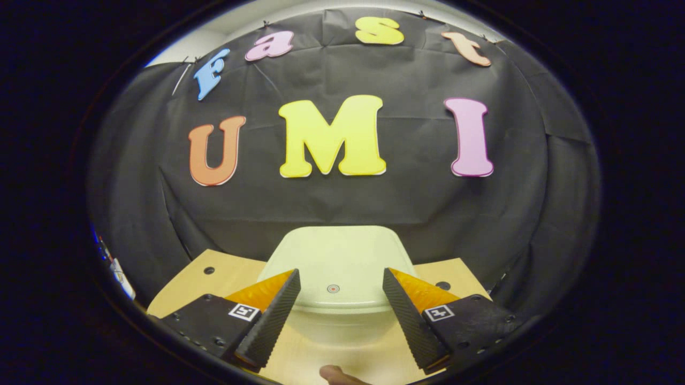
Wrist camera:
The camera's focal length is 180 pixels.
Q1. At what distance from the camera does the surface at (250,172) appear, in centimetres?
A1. 54.3cm

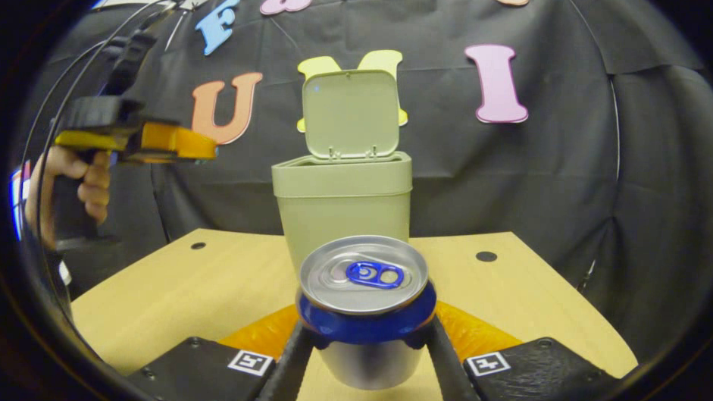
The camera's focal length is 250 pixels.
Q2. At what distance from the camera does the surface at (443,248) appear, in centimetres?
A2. 62.3cm

